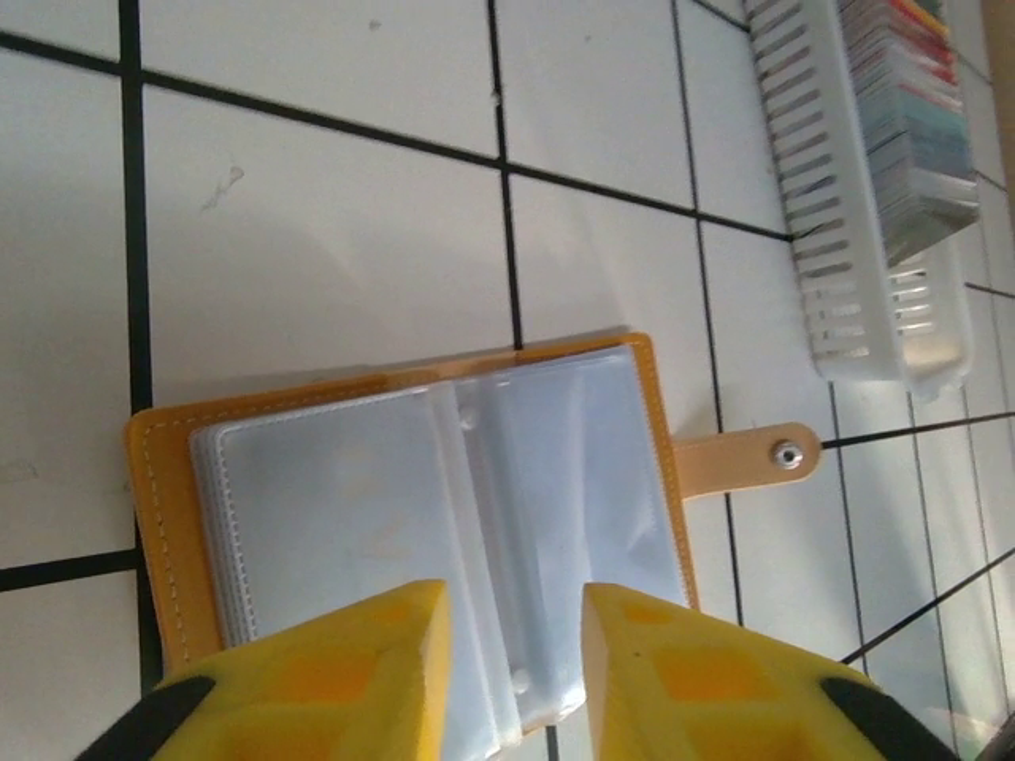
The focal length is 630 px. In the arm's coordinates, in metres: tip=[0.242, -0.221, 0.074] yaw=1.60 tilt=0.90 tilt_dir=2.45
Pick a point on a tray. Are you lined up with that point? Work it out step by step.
Tray: at (841, 238)
Spot straight below the gripper: (347, 573)
Gap right in the picture ≈ 0.217 m
Gap up in the picture ≈ 0.127 m
Picture right, in the arm's axes = (cos(yaw), sin(yaw)) = (cos(1.60), sin(1.60)) = (-0.029, 1.000)
Picture up, in the arm's axes = (-sin(yaw), cos(yaw)) = (-1.000, -0.029)
Move = gap right × picture right + gap up × picture up = 0.217 × (-0.029, 1.000) + 0.127 × (-1.000, -0.029) = (-0.133, 0.213) m
Target = tip + move = (0.242, -0.221) + (-0.133, 0.213) = (0.109, -0.008) m
Length of the move = √((-0.133)² + 0.213²) = 0.251 m
Lined up (within 0.02 m)? 0.251 ≥ 0.02, so no
